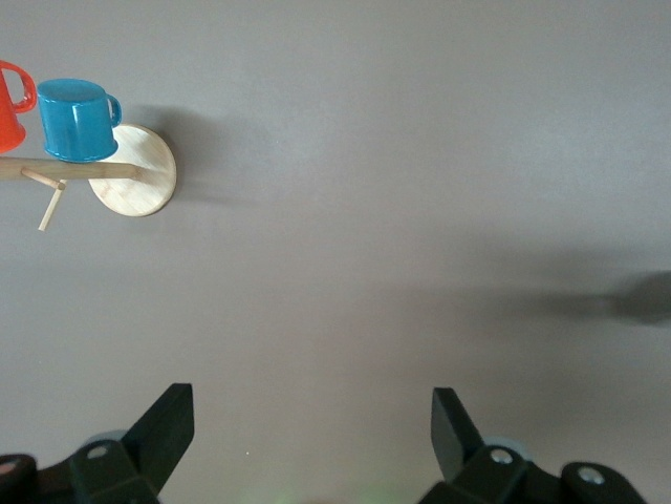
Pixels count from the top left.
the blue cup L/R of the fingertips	left
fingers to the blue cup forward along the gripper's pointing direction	278mm
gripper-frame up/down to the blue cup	188mm up
